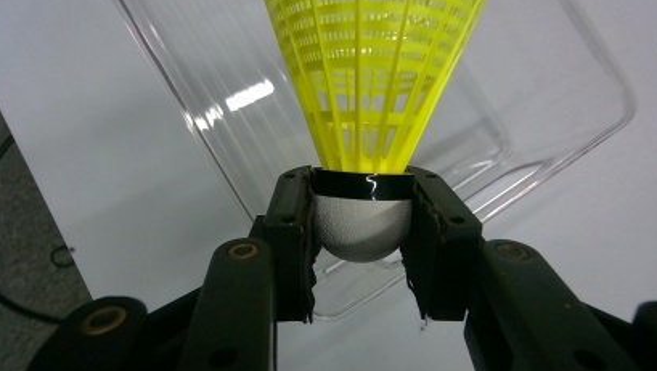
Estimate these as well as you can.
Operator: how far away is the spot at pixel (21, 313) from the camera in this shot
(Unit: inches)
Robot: 29.5
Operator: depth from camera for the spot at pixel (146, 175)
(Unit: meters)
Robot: 0.190
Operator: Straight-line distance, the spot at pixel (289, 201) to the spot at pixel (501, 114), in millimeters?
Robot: 183
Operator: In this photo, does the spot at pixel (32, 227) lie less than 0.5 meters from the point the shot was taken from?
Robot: nope
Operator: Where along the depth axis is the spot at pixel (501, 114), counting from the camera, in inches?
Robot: 8.6
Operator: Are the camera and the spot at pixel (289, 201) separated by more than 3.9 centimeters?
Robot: yep
